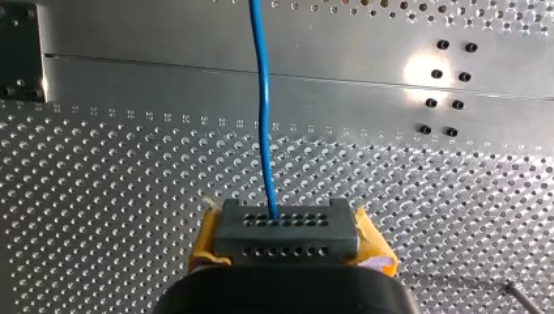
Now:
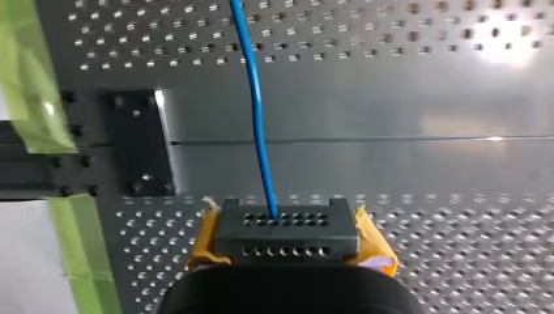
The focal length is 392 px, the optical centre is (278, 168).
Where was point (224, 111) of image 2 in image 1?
[92, 31]
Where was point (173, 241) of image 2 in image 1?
[40, 146]
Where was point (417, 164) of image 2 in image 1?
[248, 94]
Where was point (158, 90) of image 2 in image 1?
[37, 6]
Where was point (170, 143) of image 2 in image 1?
[44, 55]
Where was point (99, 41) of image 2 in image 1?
out of view
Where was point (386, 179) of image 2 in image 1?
[224, 105]
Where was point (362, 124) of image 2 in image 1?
[206, 57]
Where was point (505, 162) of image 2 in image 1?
[311, 100]
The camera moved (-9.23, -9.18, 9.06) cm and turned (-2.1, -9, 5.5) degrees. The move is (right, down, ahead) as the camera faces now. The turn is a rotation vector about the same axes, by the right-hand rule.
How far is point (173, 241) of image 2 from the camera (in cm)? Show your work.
Match in image 1: (40, 146)
Lens distortion: small
Without the rotation = (40, 146) rotated by (2.1, 9, -5.5) degrees = (116, 152)
Shift in y = 152 - 241 = -89 px
Pixels from centre = 152 - 168 = -16 px
Depth = (focal length * move down - pixels from centre * move ahead) / shift = (392 * (-9.18) - (-16) * 9.06) / (-89) = (-3598.56 - (-144.96)) / (-89) = -3453.6 / (-89) = 38.8 cm
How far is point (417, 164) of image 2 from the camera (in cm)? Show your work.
Match in image 1: (248, 94)
Lens distortion: small
Without the rotation = (248, 94) rotated by (2.1, 9, -5.5) degrees = (302, 79)
Shift in x = 302 - 417 = -115 px
Pixels from centre = 302 - 278 = 24 px
Depth = (focal length * move right - pixels from centre * move ahead) / shift = (392 * (-9.23) - 24 * 9.06) / (-115) = (-3618.16 - 217.44) / (-115) = -3835.6 / (-115) = 33.4 cm
